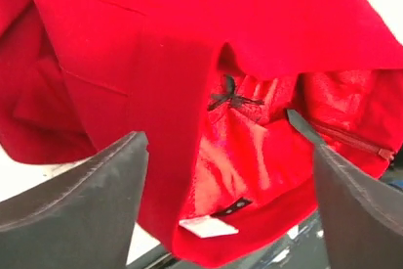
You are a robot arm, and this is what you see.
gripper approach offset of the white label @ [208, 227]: 13 mm.
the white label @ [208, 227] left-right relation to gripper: Left.
